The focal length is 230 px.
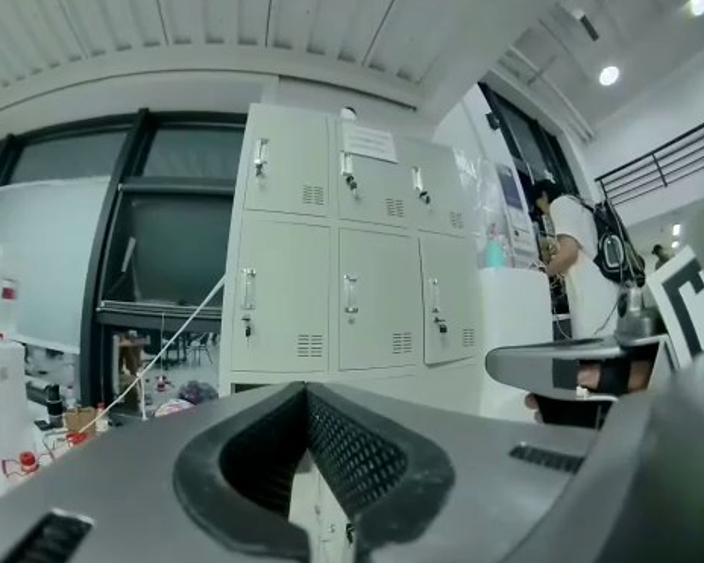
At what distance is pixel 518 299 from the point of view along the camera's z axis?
0.869 meters

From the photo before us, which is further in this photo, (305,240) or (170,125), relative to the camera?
(170,125)

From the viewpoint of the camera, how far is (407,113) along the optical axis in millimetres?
1676

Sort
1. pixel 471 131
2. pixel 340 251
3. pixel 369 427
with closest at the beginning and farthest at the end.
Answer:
pixel 369 427
pixel 340 251
pixel 471 131

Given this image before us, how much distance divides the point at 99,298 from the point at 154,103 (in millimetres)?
1469

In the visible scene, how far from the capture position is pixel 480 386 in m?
0.821

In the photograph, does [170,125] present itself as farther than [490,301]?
Yes

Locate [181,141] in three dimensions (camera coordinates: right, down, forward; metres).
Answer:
(-1.262, -1.086, 1.268)

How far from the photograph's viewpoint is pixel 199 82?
3.352ft

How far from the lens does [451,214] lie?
889 mm

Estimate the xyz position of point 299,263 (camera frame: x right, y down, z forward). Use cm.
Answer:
(-14.4, -5.1, 62.1)

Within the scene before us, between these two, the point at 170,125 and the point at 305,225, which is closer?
the point at 305,225

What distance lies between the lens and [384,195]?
0.775 m

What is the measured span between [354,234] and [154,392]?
1.839 meters

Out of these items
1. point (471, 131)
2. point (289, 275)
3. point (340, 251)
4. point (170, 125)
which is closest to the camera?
point (289, 275)

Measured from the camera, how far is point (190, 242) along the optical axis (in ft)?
4.055

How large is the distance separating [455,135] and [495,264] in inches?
64.08

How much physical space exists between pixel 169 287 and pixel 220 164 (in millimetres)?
965

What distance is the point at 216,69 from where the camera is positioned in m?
1.012

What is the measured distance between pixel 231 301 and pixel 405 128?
1842mm

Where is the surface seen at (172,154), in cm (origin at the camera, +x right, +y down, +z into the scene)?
(-130.5, -96.9, 123.6)

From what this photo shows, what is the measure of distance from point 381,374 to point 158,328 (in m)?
1.162

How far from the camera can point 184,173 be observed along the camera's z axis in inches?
49.84
